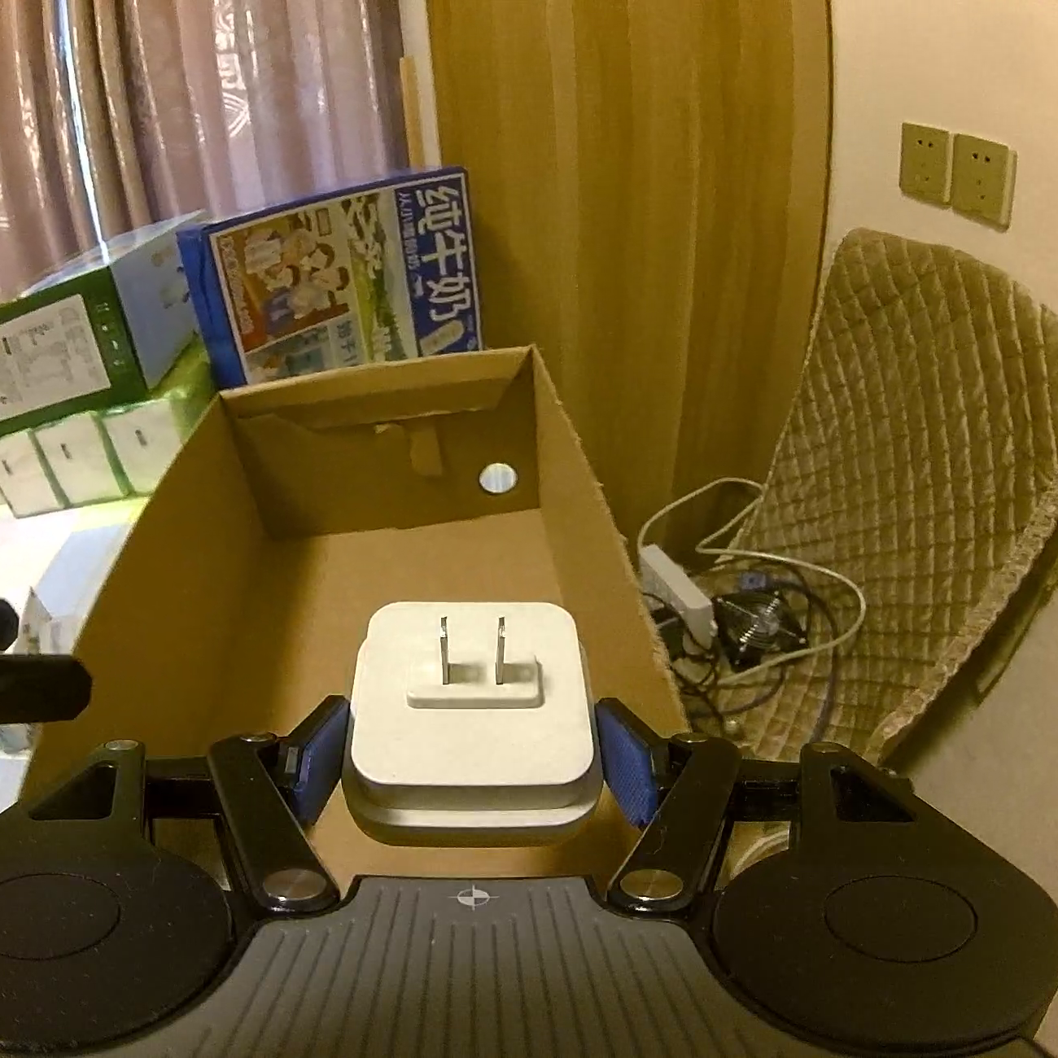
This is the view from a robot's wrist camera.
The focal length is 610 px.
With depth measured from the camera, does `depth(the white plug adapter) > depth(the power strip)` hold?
No.
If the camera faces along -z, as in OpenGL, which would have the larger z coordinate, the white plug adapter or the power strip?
The white plug adapter.
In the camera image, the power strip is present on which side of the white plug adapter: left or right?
Right.
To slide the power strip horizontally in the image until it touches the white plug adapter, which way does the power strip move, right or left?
Left.
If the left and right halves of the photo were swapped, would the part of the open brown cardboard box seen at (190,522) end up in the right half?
Yes.
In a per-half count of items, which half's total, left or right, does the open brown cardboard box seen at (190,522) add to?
Left.
